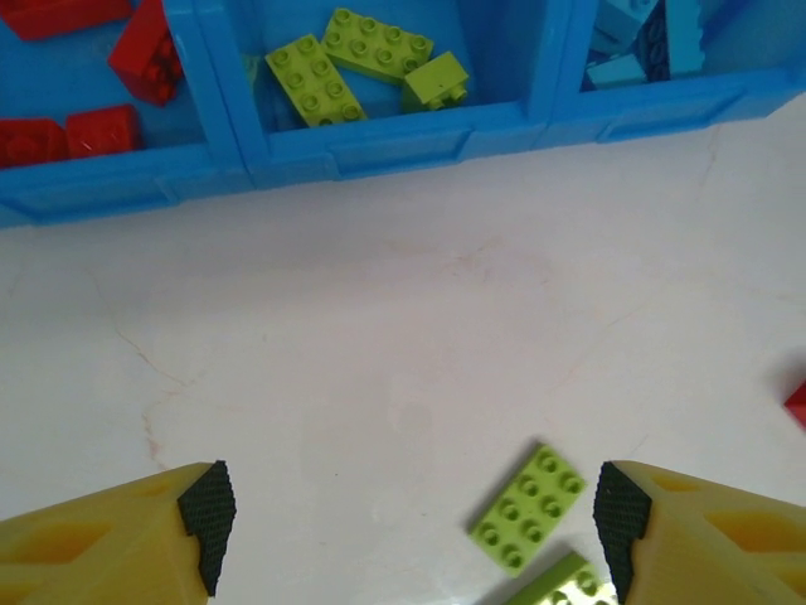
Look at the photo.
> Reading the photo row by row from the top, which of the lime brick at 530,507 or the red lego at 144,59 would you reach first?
the red lego
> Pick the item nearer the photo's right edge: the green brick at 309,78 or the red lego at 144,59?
the green brick
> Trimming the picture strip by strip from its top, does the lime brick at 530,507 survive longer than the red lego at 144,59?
yes
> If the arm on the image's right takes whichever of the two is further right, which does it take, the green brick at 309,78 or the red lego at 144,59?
the green brick
